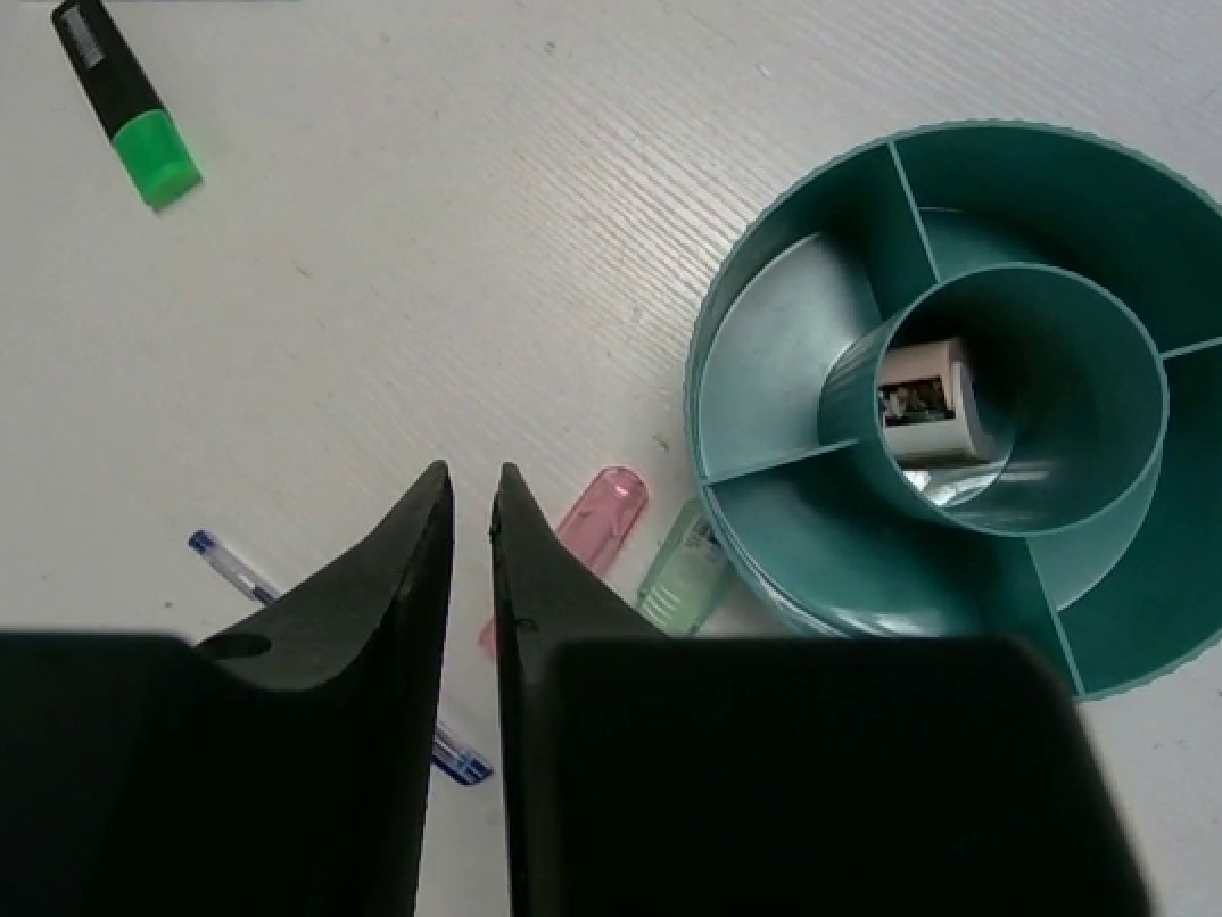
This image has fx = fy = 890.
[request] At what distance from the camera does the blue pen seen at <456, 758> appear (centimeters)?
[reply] 33.2 centimeters.
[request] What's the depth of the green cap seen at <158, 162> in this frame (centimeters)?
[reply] 36.8 centimeters.
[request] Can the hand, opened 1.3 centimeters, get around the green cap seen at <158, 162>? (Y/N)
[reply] N.
